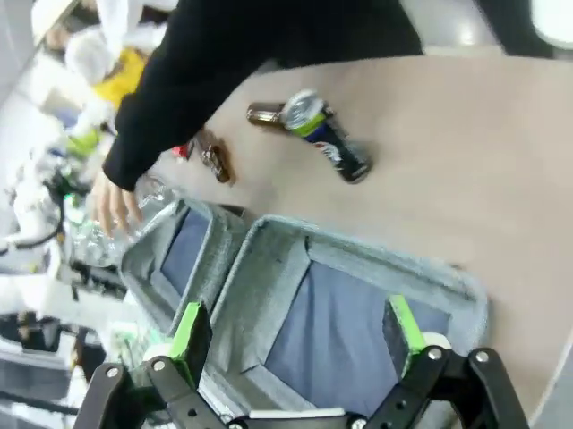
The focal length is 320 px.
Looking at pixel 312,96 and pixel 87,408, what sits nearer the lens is pixel 87,408.
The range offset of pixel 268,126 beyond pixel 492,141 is 28.6 centimetres.
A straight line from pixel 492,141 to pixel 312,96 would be 22.5 centimetres long.
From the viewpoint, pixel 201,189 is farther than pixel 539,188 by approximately 44.3 centimetres.
